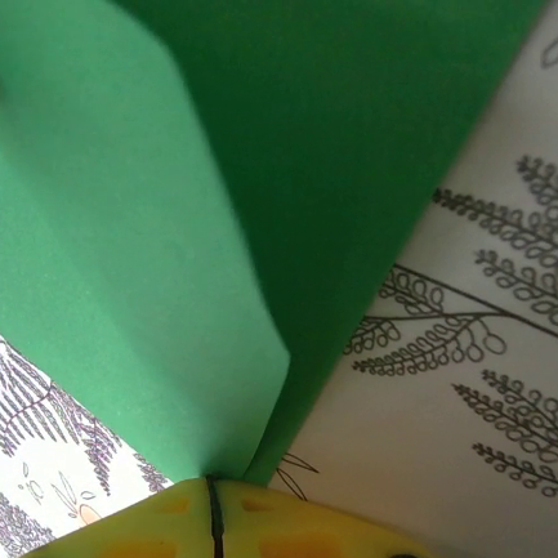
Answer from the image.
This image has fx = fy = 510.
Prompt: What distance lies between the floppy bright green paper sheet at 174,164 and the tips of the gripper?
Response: 0.061 m.

